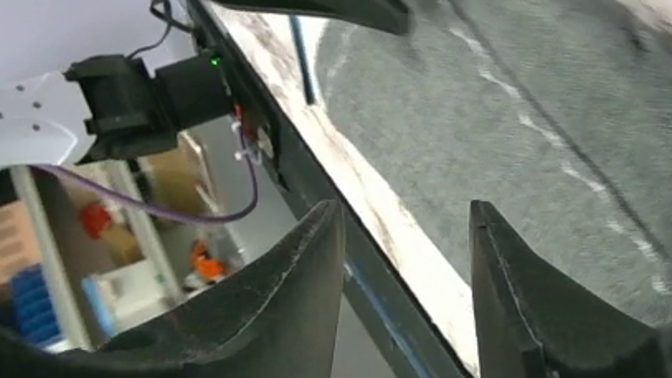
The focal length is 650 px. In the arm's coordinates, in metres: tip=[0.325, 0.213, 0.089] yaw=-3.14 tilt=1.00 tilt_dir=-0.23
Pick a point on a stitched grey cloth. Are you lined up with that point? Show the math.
Stitched grey cloth: at (524, 99)
Going straight down, the gripper lands at: (637, 102)
Offset right in the image: about -0.042 m
Offset up in the image: about -0.024 m
Image right, in the arm's axes = (cos(yaw), sin(yaw)) = (cos(-3.14), sin(-3.14)) = (-1.000, -0.002)
Image up, in the arm's axes = (-sin(yaw), cos(yaw)) = (0.002, -1.000)
Move = offset right * image right + offset up * image up = -0.042 * (-1.000, -0.002) + (-0.024) * (0.002, -1.000) = (0.042, 0.024) m
New position = tip + move = (0.325, 0.213) + (0.042, 0.024) = (0.367, 0.237) m
Length of the move = sqrt(0.042^2 + 0.024^2) = 0.048 m
Lined up (within 0.02 m)? 0.048 >= 0.02, so no
